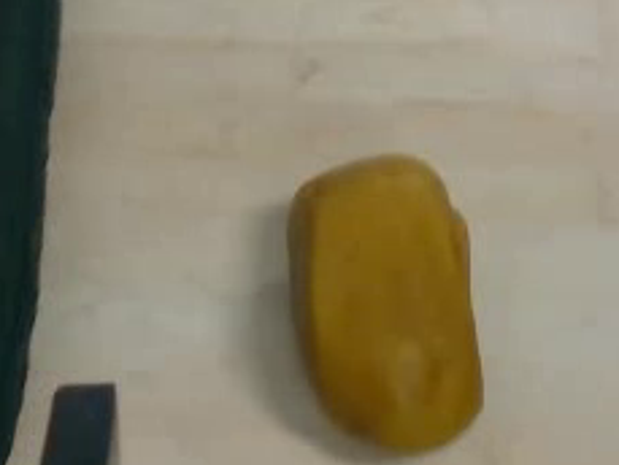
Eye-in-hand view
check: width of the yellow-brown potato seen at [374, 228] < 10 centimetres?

yes

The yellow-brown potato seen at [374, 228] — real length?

8.9 centimetres

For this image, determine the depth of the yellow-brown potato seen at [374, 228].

48.9 centimetres

